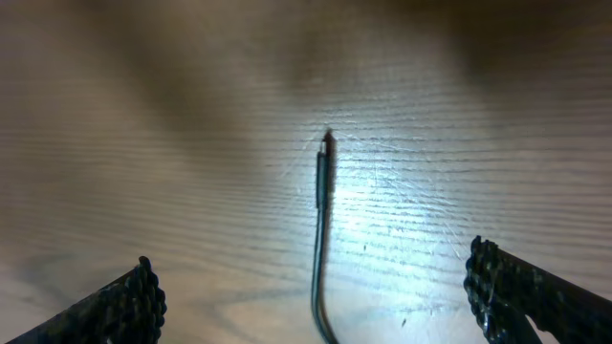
* **pixel (528, 221) depth estimate:** 0.141 m
* **pixel (158, 156) depth estimate:** 0.193 m
* **pixel (346, 44) depth estimate:** 0.136 m
* **pixel (123, 239) depth estimate:** 0.234 m
* **pixel (188, 316) depth estimate:** 0.246 m
* **pixel (207, 285) depth estimate:** 0.224 m
* **estimated depth of pixel (82, 207):** 0.235 m
